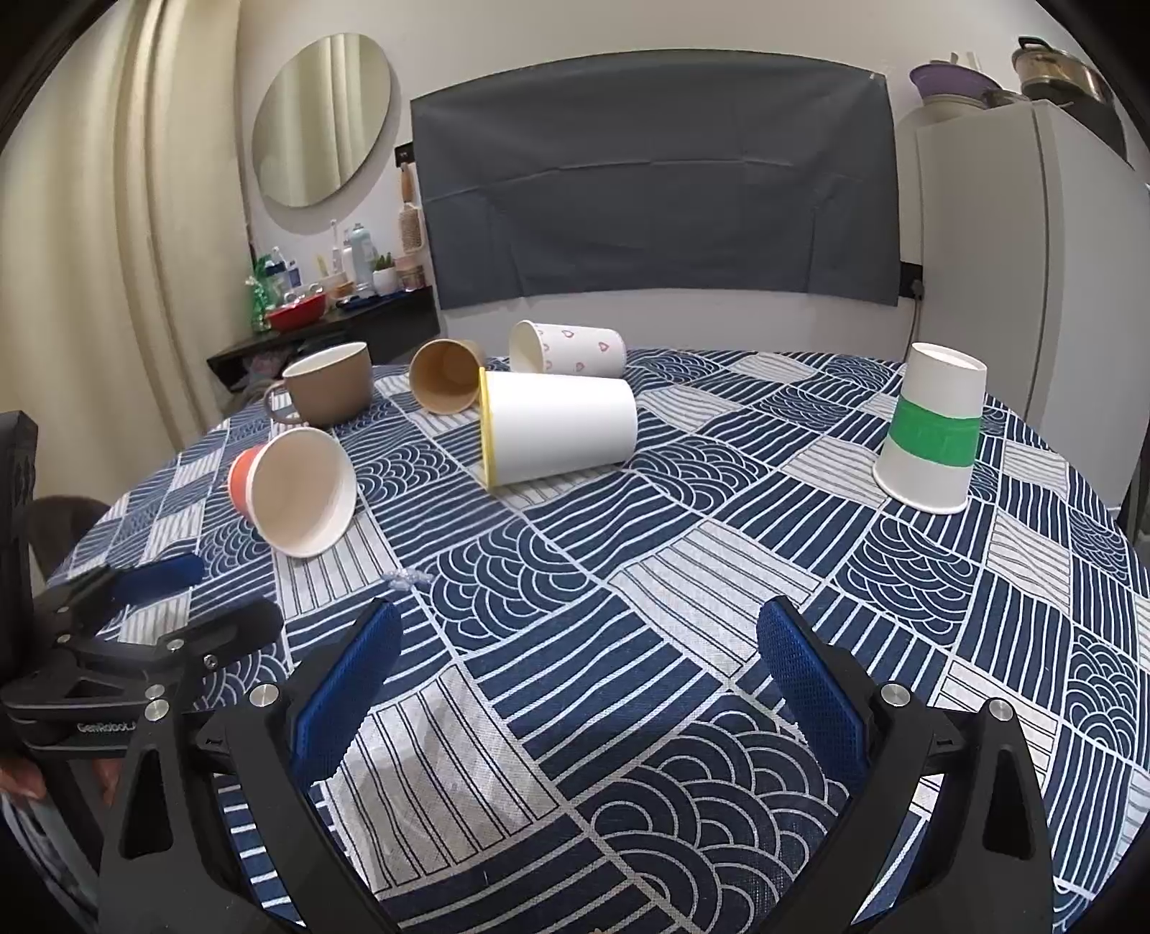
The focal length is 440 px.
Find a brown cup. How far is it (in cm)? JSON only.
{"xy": [444, 376], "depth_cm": 41.2}
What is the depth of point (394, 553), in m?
0.231
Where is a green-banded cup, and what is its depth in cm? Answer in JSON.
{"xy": [932, 432], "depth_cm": 19.1}
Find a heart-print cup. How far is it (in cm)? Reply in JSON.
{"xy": [569, 349], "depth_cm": 36.1}
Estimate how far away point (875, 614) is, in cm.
15.6
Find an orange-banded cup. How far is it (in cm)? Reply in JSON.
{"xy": [297, 493], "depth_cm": 22.8}
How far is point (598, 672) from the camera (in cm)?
15.8
